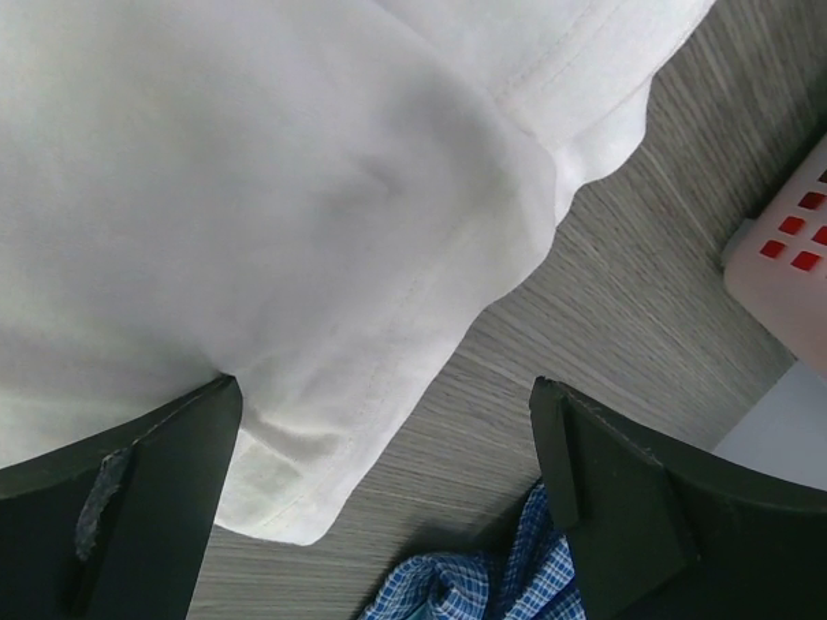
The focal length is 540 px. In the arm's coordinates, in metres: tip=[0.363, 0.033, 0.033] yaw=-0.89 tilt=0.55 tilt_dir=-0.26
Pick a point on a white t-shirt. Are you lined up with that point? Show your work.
White t-shirt: pixel (282, 197)
Going straight down, the gripper lands at: (364, 369)
Offset right in the picture ~ -0.019 m
Offset up in the picture ~ 0.054 m
Picture right, in the arm's axes = (cos(yaw), sin(yaw)) = (cos(-0.89), sin(-0.89)) = (0.629, -0.777)
Picture up, in the arm's axes = (-sin(yaw), cos(yaw)) = (0.777, 0.629)
Move = offset right * picture right + offset up * picture up = -0.019 * (0.629, -0.777) + 0.054 * (0.777, 0.629) = (0.030, 0.049) m
Goal = tip + move = (0.363, 0.033) + (0.030, 0.049) = (0.393, 0.082) m
Distance to move = sqrt(0.030**2 + 0.049**2) = 0.057 m
Lined up (within 0.02 m)? 0.057 >= 0.02, so no
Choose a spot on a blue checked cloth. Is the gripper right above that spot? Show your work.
Blue checked cloth: pixel (485, 604)
Going straight down, the gripper lands at: (364, 369)
Offset right in the picture ~ 0.048 m
Offset up in the picture ~ -0.134 m
Picture right, in the arm's axes = (cos(yaw), sin(yaw)) = (cos(-0.89), sin(-0.89)) = (0.629, -0.777)
Picture up, in the arm's axes = (-sin(yaw), cos(yaw)) = (0.777, 0.629)
Move = offset right * picture right + offset up * picture up = 0.048 * (0.629, -0.777) + (-0.134) * (0.777, 0.629) = (-0.074, -0.122) m
Goal = tip + move = (0.363, 0.033) + (-0.074, -0.122) = (0.289, -0.089) m
Distance to move = sqrt((-0.074)**2 + (-0.122)**2) = 0.143 m
Lined up (within 0.02 m)? 0.143 >= 0.02, so no
